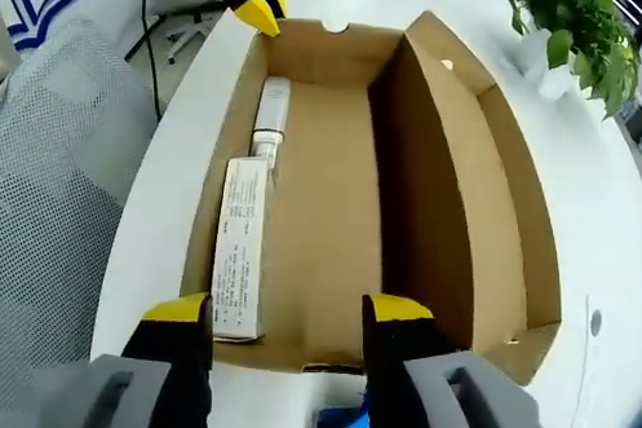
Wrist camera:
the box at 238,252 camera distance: 15.4 cm
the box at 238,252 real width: 2.9 cm
